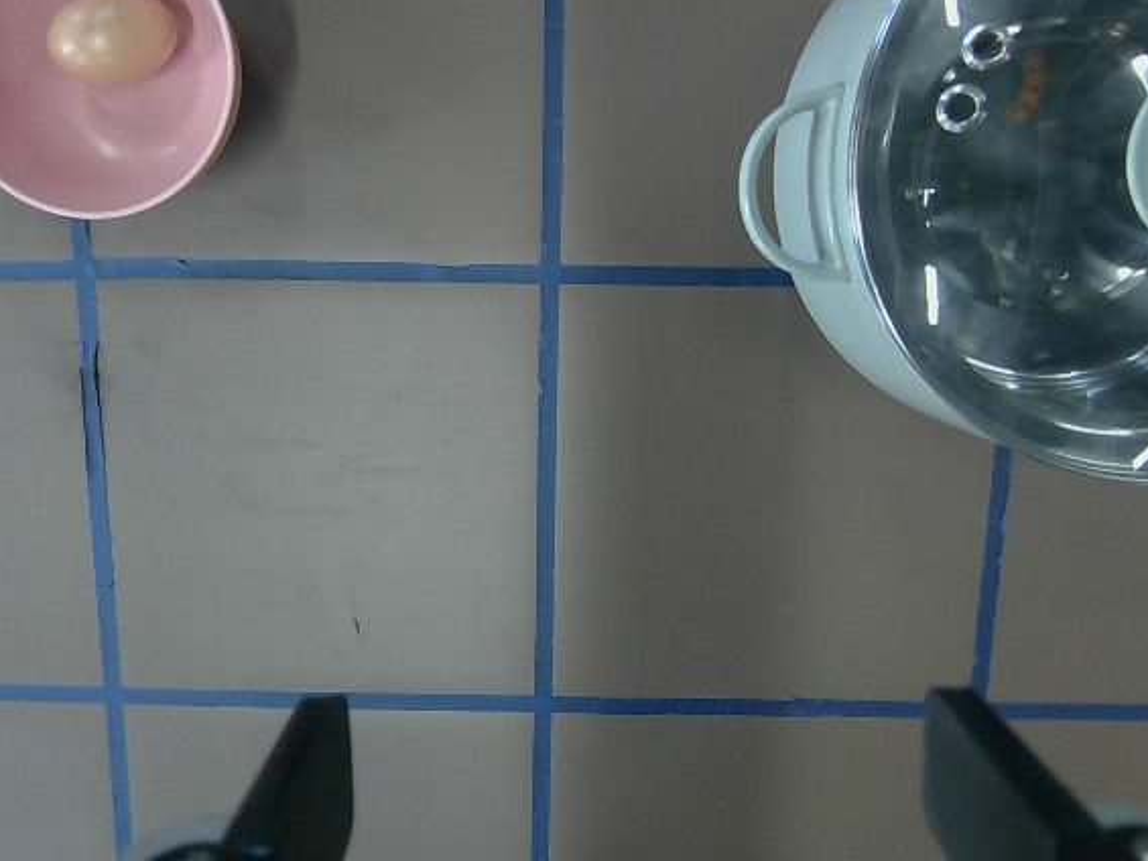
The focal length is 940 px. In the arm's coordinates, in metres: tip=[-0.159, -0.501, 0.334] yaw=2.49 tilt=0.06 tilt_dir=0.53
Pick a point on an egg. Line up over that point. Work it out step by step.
Egg: at (112, 33)
Spot straight below the gripper: (594, 384)
Gap right in the image ≈ -0.223 m
Gap up in the image ≈ 0.175 m
Image right, in the arm's axes = (cos(yaw), sin(yaw)) = (cos(2.49), sin(2.49)) = (-0.795, 0.606)
Image up, in the arm's axes = (-sin(yaw), cos(yaw)) = (-0.606, -0.795)
Move = gap right × image right + gap up × image up = -0.223 × (-0.795, 0.606) + 0.175 × (-0.606, -0.795) = (0.071, -0.274) m
Goal = tip + move = (-0.159, -0.501) + (0.071, -0.274) = (-0.088, -0.775) m
Distance to move = √(0.071² + (-0.274)²) = 0.283 m
Already lined up (within 0.02 m)? 0.283 ≥ 0.02, so no
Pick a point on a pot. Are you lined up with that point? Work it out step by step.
Pot: at (813, 191)
Spot straight below the gripper: (594, 384)
Gap right in the image ≈ 0.083 m
Gap up in the image ≈ 0.095 m
Image right, in the arm's axes = (cos(yaw), sin(yaw)) = (cos(2.49), sin(2.49)) = (-0.795, 0.606)
Image up, in the arm's axes = (-sin(yaw), cos(yaw)) = (-0.606, -0.795)
Move = gap right × image right + gap up × image up = 0.083 × (-0.795, 0.606) + 0.095 × (-0.606, -0.795) = (-0.124, -0.025) m
Goal = tip + move = (-0.159, -0.501) + (-0.124, -0.025) = (-0.283, -0.526) m
Distance to move = √((-0.124)² + (-0.025)²) = 0.126 m
Lined up (within 0.02 m)? 0.126 ≥ 0.02, so no
